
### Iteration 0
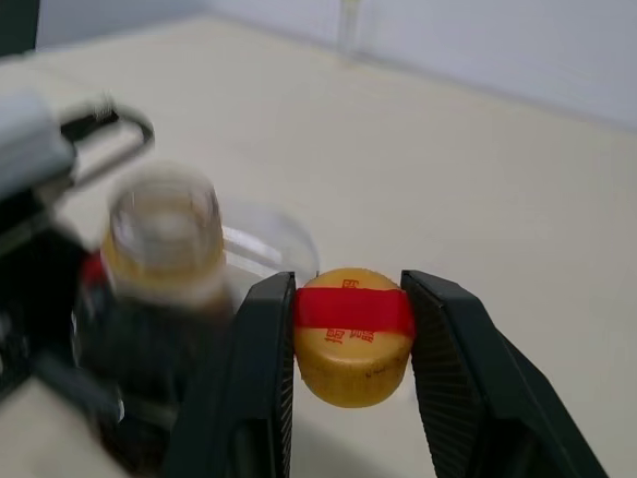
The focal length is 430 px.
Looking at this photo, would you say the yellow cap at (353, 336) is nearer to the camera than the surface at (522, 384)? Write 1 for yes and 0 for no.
0
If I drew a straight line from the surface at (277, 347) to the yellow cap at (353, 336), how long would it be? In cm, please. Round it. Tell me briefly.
Looks like 2 cm.
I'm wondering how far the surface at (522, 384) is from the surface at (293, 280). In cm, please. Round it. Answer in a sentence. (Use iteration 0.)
The distance is about 5 cm.
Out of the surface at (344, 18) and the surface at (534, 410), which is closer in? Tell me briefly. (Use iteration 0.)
The surface at (534, 410), it seems.

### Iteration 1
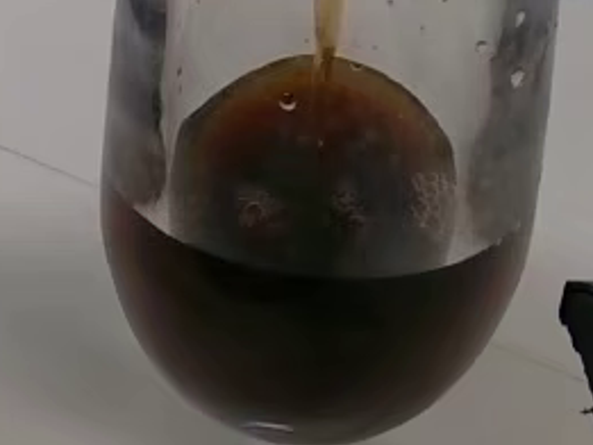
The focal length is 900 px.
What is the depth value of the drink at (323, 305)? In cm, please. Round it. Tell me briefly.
14 cm, roughly.
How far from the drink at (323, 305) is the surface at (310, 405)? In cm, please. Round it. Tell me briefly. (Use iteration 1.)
Straight line: 2 cm.
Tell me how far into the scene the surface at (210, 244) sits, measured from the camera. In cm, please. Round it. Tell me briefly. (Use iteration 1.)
14 cm.
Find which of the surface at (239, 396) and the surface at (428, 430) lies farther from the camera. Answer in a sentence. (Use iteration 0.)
The surface at (428, 430) is farther.
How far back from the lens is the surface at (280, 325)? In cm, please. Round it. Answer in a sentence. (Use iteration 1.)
It's 14 cm away.
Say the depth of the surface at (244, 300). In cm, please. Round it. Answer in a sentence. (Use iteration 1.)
The surface at (244, 300) sits about 14 cm away.
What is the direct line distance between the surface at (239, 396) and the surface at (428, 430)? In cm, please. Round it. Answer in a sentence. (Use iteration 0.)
The distance is about 4 cm.
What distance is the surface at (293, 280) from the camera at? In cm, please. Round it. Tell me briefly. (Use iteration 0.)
Approximately 9 cm.
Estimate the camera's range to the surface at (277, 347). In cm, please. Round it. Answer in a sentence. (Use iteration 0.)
It's roughly 7 cm from the lens.
